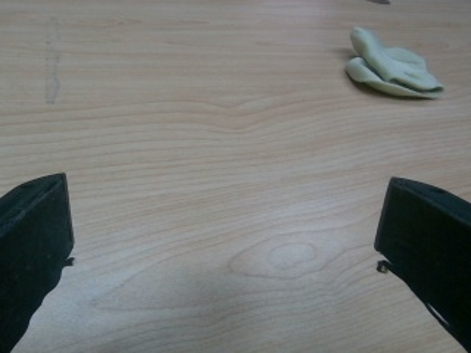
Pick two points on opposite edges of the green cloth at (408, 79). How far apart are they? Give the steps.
True size ≈ 8.0 cm
Endpoints: (356, 52), (439, 95)
Size in the image = √((439 − 356)² + (95 − 52)²) = 93 px
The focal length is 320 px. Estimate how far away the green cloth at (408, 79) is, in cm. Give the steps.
Distance from the camera = focal length × true size / size in the image = 320 × 8.0 / 93 = 27.5 cm
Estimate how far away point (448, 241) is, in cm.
6.8
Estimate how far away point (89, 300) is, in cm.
12.3
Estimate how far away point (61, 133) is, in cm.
19.1
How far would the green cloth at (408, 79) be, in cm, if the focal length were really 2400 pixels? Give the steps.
Distance from the camera = focal length × true size / size in the image = 2400 × 8.0 / 93 = 206.5 cm
